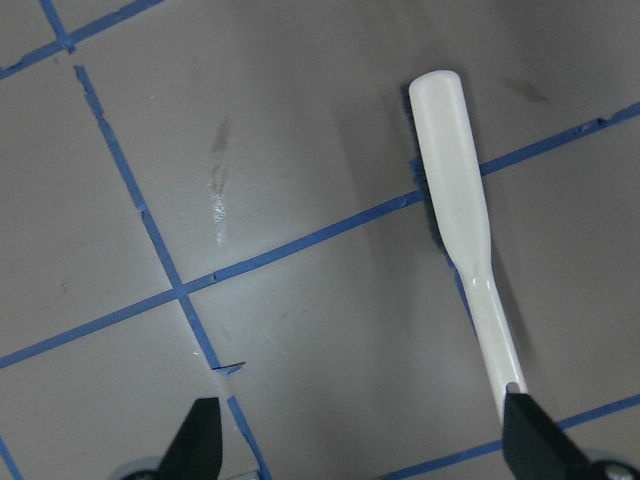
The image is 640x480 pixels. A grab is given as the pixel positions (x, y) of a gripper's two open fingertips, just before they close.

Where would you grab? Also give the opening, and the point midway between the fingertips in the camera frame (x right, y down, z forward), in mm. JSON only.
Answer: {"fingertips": [[426, 250], [497, 234]], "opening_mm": 58, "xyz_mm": [114, 1, 382]}

